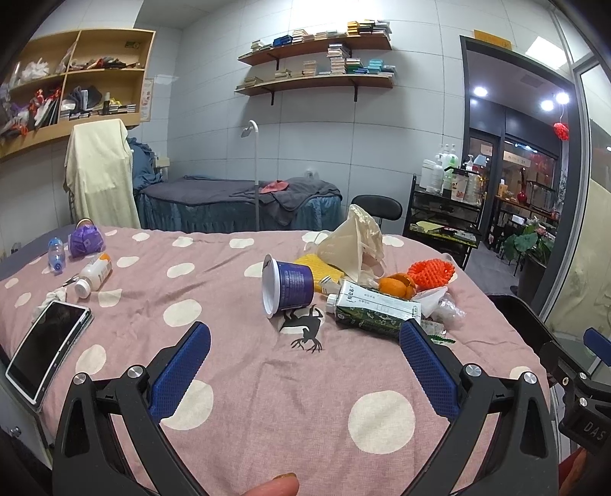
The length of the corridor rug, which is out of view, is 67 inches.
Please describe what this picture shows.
A black gripper with blue pads faces an assortment of items on a pink cloth with pale dots, in a room with shelves, a bed-like table and a glass doorway in the background.
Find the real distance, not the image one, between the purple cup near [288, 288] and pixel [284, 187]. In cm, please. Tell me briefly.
About 89.8 centimetres apart.
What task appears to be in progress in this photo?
Apparently picking up or sorting cluttered items
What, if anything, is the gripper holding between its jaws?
Nothing; the jaws are open
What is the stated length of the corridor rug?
67 inches
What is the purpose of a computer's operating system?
An operating system manages a computer's hardware and provides services for the programs that run on it.
